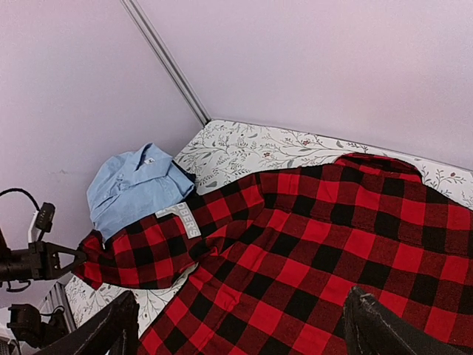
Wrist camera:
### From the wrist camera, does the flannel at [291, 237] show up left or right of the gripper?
Right.

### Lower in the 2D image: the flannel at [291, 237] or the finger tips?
The finger tips.

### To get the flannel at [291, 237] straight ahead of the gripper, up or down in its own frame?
Down.

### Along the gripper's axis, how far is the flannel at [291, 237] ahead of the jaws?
10.1 in.

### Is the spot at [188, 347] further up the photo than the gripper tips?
No.

